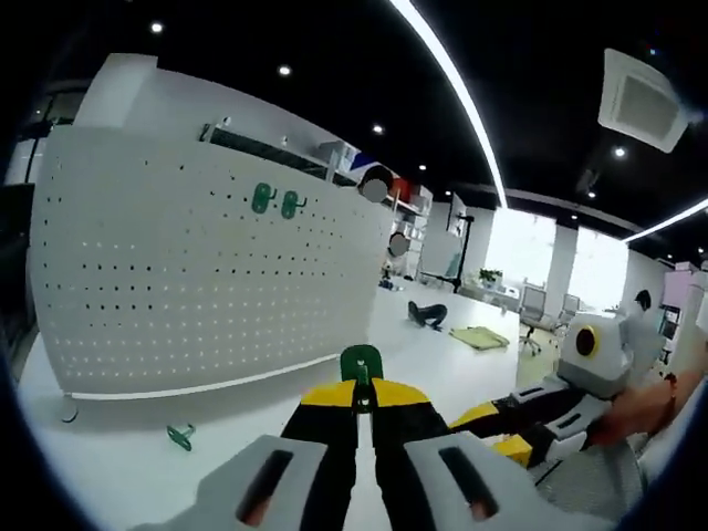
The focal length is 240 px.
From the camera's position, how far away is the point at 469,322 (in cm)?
106.7

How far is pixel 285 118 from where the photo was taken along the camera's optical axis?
253.5 cm

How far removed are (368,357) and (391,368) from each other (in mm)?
445

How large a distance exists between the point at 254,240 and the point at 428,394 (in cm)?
45.0

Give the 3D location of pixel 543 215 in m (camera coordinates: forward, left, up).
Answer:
(4.278, -4.493, 1.357)

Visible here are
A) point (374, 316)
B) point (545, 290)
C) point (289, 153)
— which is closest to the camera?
point (374, 316)

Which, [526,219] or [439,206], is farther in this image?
[439,206]

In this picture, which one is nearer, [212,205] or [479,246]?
[212,205]

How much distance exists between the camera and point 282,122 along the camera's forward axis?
251.8 centimetres

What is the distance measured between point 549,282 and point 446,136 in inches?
160.12

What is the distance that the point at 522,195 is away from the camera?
12.924 ft

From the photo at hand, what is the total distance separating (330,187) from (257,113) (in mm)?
2814

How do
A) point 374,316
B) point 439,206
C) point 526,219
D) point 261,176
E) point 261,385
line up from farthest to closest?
point 439,206 > point 526,219 > point 374,316 > point 261,385 > point 261,176

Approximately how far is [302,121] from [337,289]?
319.4cm

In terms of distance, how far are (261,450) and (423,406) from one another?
5.7 centimetres

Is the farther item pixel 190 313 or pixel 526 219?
pixel 526 219

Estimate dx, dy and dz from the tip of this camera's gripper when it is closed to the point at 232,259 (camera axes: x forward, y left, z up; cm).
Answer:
(17.5, 17.8, 6.7)

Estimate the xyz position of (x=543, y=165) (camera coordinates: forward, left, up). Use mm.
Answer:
(2743, -3131, 1791)

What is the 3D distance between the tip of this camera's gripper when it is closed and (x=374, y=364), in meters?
0.014

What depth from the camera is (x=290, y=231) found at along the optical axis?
36.3 centimetres

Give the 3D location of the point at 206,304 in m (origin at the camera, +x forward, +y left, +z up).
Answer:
(0.279, 0.218, -0.048)

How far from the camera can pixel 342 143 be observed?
272.4 cm

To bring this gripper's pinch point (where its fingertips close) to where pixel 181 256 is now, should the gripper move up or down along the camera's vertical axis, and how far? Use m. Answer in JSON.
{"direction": "up", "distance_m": 0.070}

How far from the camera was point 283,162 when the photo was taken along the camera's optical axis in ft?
8.561

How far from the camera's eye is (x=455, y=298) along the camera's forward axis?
167.4cm

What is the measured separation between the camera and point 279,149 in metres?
2.153

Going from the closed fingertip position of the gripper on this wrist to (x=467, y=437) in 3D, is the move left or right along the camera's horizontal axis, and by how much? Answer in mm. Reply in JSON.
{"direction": "right", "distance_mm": 35}
